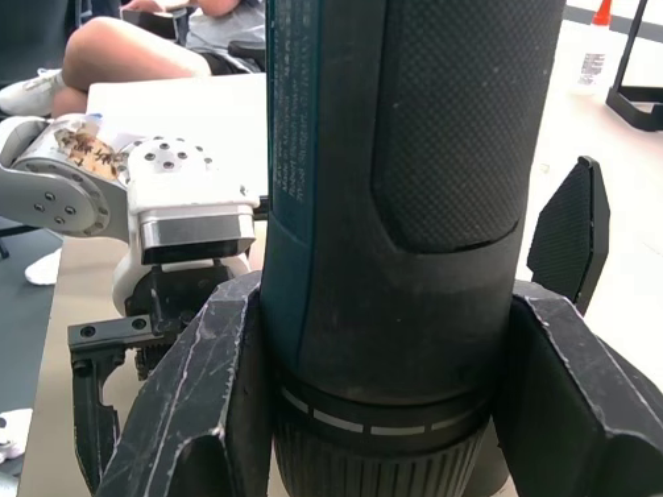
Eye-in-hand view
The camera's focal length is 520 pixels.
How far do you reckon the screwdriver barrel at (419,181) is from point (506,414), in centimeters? approximately 4.4 cm
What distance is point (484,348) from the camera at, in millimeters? approximately 73 mm
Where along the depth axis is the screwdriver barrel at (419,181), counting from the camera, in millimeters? approximately 59 mm
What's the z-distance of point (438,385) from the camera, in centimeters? approximately 7.2 cm
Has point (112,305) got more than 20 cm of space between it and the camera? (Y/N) Y
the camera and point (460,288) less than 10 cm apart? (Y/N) Y
